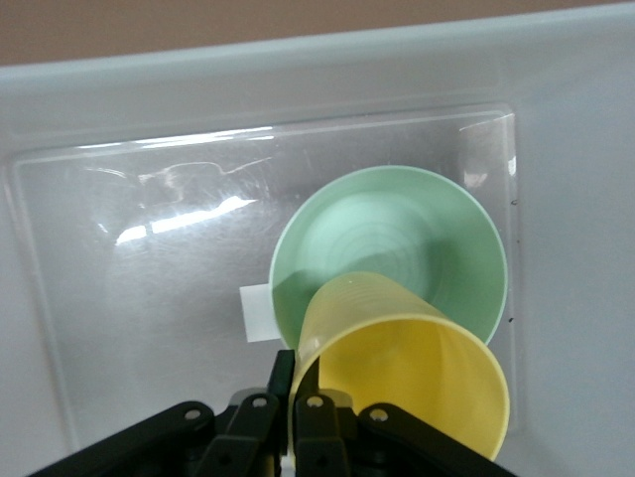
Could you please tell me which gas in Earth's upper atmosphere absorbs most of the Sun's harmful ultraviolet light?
Ozone
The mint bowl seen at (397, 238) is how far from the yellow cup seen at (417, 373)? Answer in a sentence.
The estimated distance from the mint bowl seen at (397, 238) to the yellow cup seen at (417, 373) is 79 millimeters.
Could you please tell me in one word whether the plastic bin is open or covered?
Open
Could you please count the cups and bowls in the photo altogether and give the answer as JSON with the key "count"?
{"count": 2}
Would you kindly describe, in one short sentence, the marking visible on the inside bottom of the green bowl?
It has faint concentric rings.
